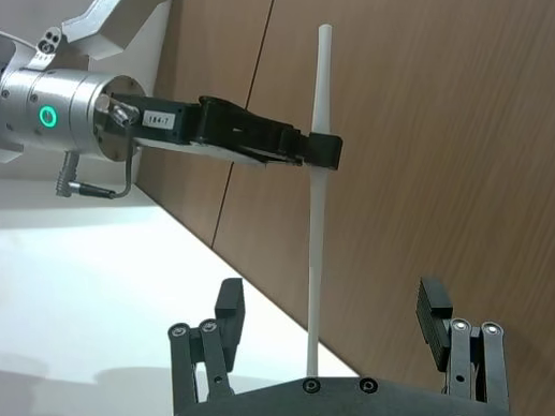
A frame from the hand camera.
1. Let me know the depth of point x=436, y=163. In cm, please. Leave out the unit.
48.4
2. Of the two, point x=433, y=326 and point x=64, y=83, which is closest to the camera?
point x=433, y=326
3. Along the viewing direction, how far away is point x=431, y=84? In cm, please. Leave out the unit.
48.6
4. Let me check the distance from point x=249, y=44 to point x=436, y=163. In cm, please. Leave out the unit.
41.8
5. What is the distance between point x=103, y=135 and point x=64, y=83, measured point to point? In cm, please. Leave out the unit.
4.1
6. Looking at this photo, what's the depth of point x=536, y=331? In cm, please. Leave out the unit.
40.7
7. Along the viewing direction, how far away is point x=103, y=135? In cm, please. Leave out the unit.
26.7
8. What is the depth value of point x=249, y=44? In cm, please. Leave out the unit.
73.7
